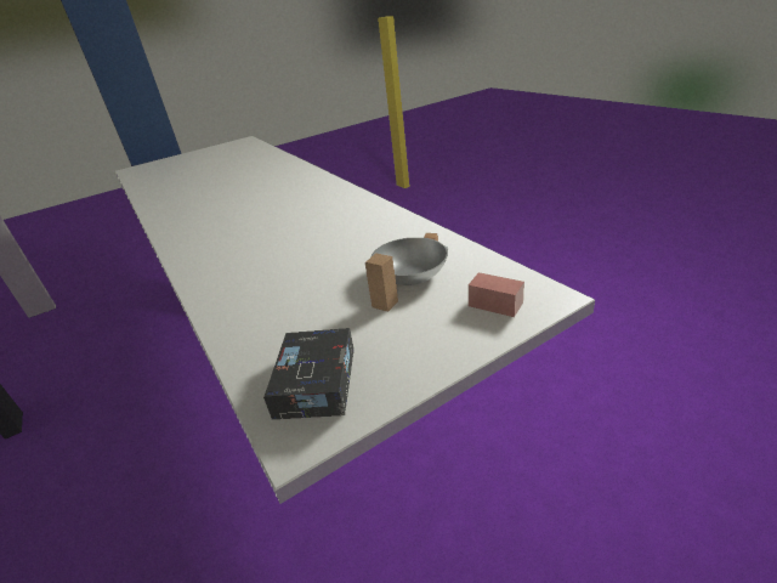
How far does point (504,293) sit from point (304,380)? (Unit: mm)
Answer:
348 mm
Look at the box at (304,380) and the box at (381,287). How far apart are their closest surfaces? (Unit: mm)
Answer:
109 mm
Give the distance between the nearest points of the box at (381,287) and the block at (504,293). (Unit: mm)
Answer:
127 mm
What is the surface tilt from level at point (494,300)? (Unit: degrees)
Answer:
90 deg
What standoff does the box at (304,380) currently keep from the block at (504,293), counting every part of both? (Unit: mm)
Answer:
216 mm
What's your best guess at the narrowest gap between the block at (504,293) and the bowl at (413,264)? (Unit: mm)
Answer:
71 mm
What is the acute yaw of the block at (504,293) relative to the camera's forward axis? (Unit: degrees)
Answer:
53 deg
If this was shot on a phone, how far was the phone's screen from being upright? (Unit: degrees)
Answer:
33 deg
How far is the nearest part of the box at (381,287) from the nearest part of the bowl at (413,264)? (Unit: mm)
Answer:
14 mm
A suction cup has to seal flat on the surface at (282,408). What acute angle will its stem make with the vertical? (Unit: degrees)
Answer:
90 deg
